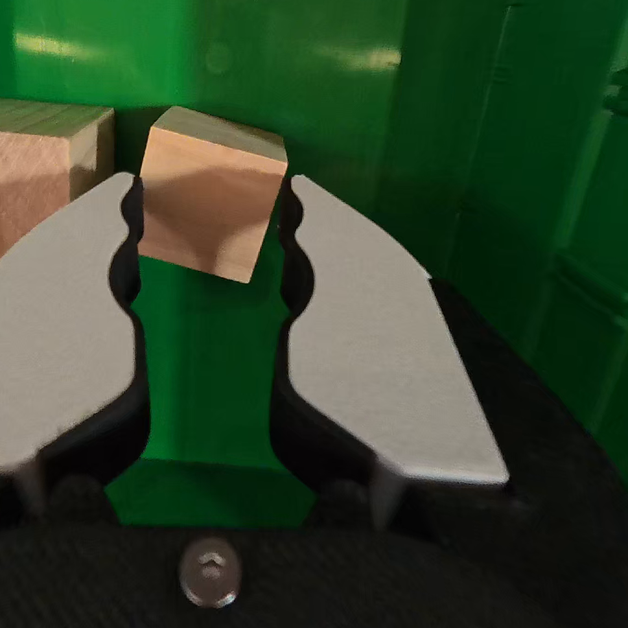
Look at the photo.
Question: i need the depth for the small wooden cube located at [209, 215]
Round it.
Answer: 0.14 m

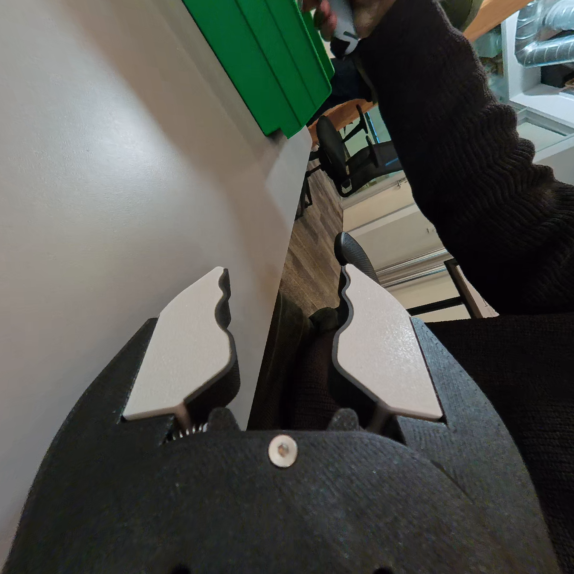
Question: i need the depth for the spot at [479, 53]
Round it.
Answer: 3.93 m

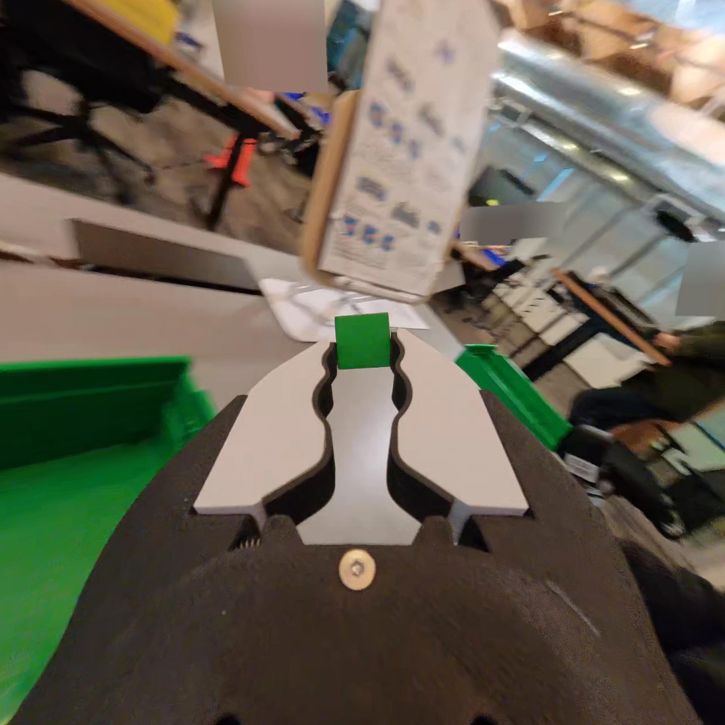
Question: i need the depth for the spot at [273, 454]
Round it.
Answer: 0.07 m

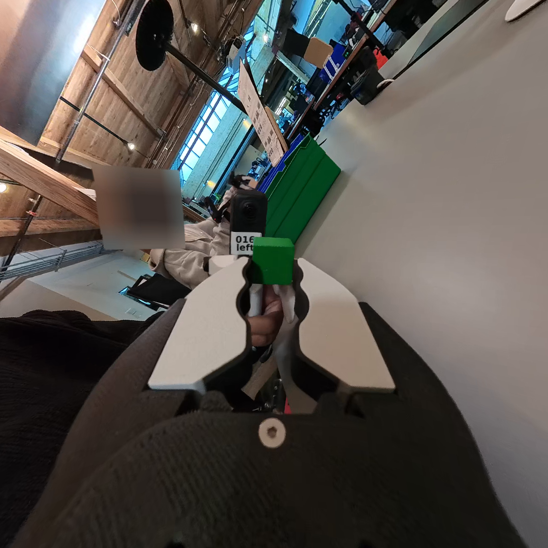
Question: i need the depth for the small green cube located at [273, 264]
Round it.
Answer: 0.14 m

